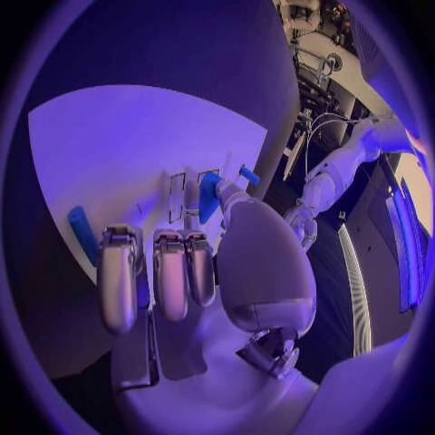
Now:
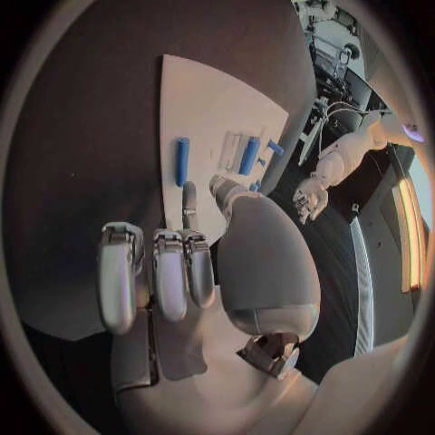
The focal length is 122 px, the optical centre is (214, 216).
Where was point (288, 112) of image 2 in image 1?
[267, 129]
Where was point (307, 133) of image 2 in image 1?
[291, 148]
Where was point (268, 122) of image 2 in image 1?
[238, 145]
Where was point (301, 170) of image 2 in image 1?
[286, 185]
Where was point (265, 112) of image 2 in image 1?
[230, 133]
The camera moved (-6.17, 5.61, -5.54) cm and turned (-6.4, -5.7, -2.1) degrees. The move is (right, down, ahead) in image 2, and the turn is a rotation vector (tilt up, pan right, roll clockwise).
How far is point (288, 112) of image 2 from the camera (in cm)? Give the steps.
Match in image 1: (267, 129)
Lens distortion: too large to triangulate
Depth ≈ 29.3 cm
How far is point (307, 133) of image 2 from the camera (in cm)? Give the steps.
Match in image 1: (291, 148)
Lens distortion: too large to triangulate
Depth ≈ 116.7 cm
